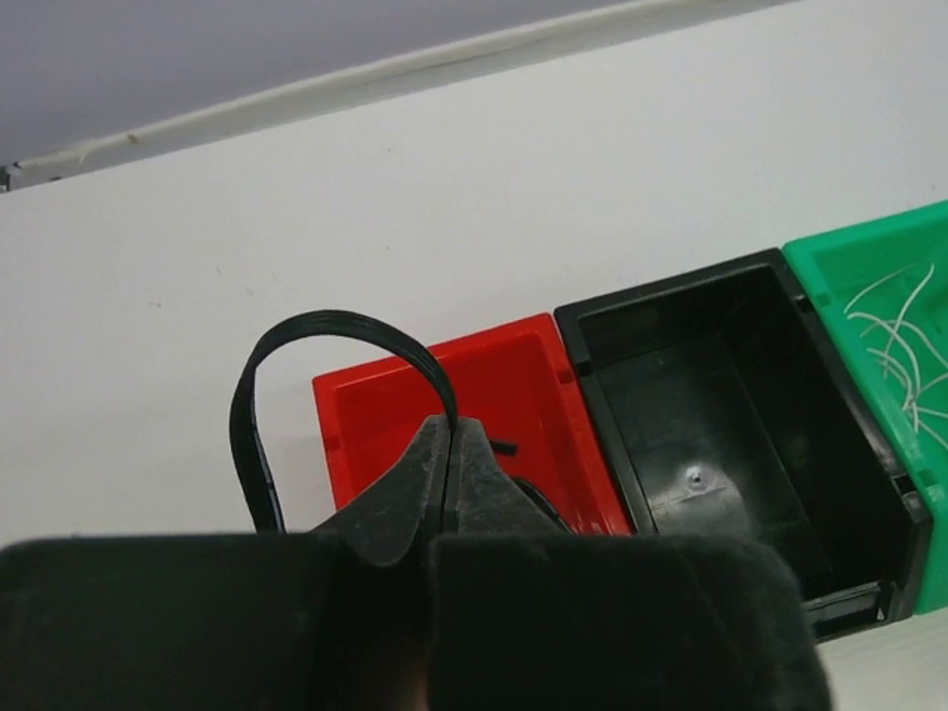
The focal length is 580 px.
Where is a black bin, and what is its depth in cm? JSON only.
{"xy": [735, 422], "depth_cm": 33.0}
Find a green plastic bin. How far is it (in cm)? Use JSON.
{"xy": [874, 277], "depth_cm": 32.5}
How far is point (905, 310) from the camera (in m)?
0.33
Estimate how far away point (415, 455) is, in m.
0.11
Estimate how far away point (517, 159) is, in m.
0.41
